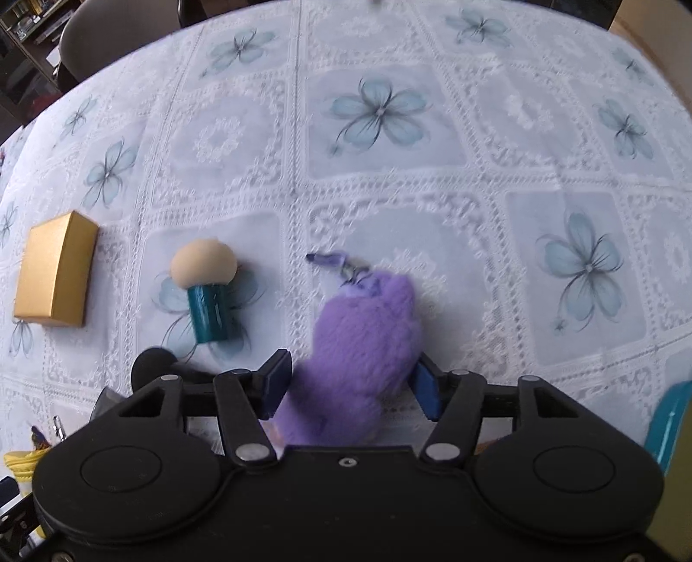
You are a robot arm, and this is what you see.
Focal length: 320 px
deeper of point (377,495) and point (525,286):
point (525,286)
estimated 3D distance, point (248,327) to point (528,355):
0.165 m
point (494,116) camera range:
0.208 m
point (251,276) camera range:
0.192 m
